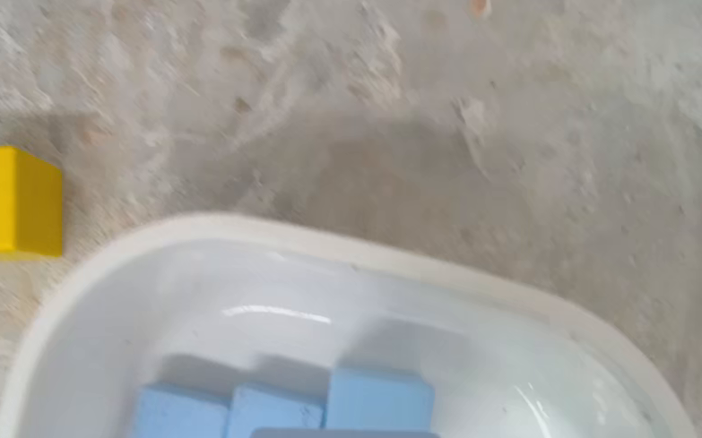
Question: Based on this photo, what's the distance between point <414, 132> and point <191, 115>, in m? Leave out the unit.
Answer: 0.079

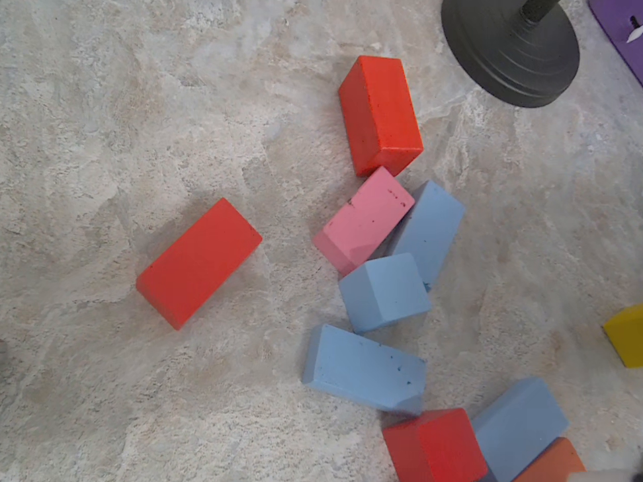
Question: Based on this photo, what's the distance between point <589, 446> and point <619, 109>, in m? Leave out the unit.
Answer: 0.256

